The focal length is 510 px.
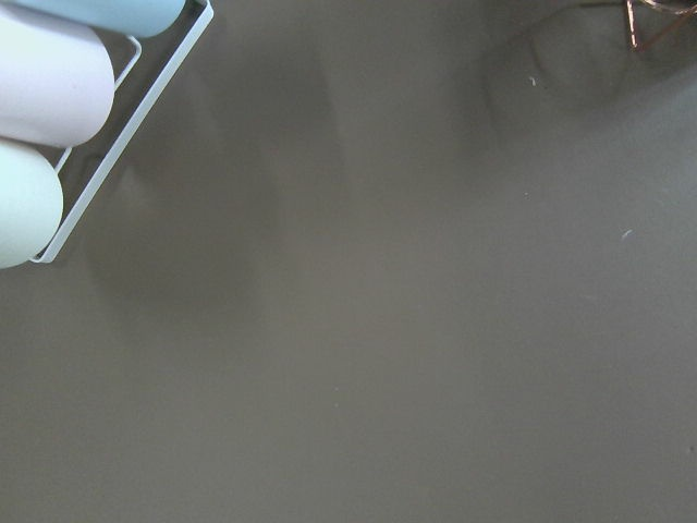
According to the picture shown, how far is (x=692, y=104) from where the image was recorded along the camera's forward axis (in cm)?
41.6

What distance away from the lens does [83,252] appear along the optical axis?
391 mm

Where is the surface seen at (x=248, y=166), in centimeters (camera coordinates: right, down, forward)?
(-7.9, -7.8, 40.0)

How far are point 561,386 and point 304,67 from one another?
0.325 meters

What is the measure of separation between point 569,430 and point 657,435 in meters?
0.071

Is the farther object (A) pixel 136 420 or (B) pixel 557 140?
(B) pixel 557 140

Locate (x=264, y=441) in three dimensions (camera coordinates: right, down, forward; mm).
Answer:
(-65, 135, 385)

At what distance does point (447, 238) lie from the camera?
0.402 m

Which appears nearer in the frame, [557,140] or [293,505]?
[293,505]

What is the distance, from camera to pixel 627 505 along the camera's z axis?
1.282 ft

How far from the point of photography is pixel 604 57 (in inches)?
16.39

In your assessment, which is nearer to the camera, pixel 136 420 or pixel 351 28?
pixel 136 420

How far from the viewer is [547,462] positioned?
1.284 feet

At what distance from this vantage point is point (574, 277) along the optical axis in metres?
0.403

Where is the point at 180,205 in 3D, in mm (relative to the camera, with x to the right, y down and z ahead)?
(-132, -46, 397)

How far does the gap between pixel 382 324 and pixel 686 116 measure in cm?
30.4

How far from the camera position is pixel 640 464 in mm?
393

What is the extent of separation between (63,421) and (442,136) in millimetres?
366

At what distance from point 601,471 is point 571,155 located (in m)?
0.250

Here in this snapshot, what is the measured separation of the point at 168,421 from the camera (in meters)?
0.384

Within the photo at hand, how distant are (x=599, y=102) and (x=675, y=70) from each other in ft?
0.237
